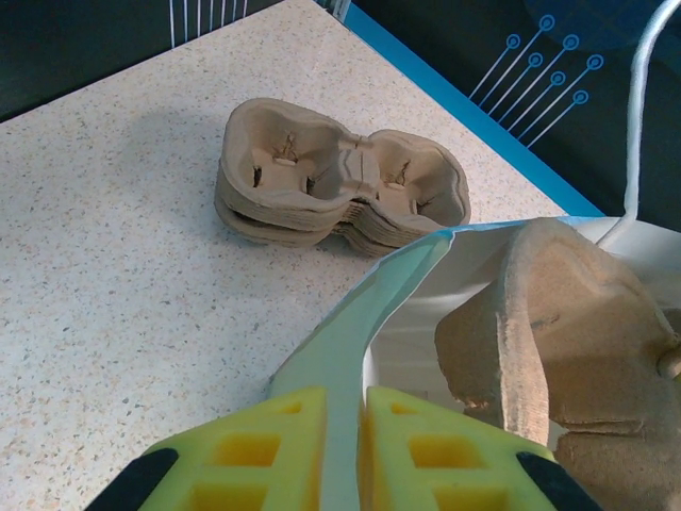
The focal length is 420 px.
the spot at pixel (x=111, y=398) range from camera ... 0.29 m.
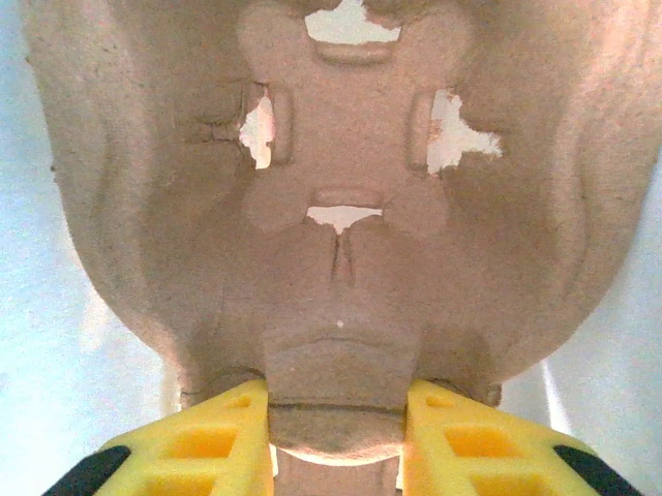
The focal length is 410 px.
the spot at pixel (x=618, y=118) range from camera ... 0.07 m.
